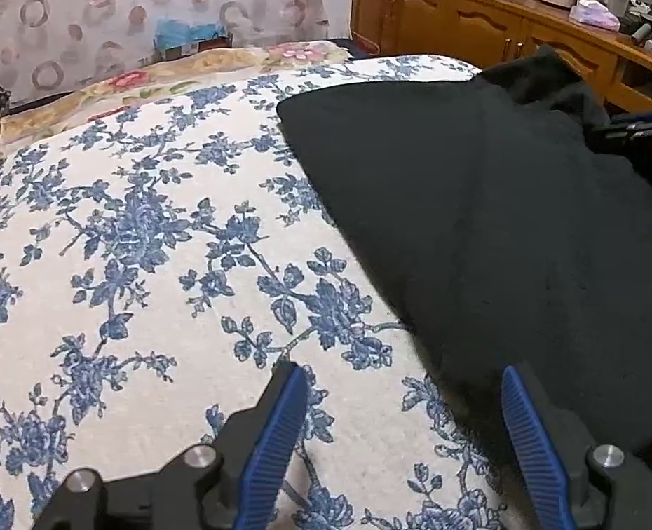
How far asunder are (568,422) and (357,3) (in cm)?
237.4

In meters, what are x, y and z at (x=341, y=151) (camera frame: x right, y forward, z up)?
(0.008, 0.259, 0.070)

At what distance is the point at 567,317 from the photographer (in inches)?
5.56

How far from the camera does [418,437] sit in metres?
0.141

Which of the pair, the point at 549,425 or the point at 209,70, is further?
the point at 209,70

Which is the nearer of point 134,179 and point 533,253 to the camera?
point 533,253

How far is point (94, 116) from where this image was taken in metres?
1.014

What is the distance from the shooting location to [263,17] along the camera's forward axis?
1.847m

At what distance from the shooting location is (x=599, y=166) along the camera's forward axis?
0.752 feet

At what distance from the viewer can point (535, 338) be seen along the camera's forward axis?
0.138 metres

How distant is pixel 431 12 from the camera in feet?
5.040

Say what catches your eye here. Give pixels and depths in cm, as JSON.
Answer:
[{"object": "flowered bedspread", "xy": [146, 245], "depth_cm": 21.6}]

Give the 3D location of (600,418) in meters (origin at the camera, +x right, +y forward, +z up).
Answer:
(0.084, 0.109, -0.050)

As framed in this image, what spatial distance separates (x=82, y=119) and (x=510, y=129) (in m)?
1.143

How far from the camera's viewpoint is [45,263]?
0.679 feet

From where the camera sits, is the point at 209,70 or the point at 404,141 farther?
the point at 209,70

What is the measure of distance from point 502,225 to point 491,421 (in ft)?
0.298

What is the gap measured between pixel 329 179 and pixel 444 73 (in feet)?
0.834
